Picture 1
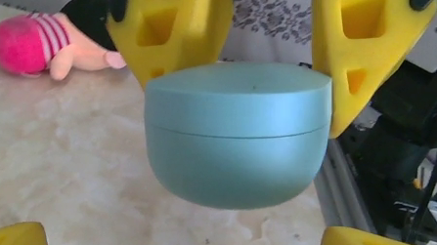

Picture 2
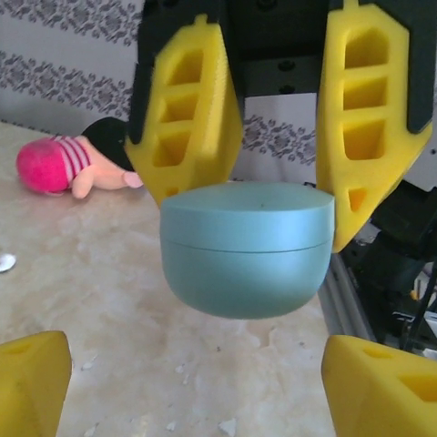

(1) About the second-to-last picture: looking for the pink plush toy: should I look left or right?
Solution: Left
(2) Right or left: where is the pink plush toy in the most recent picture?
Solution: Left
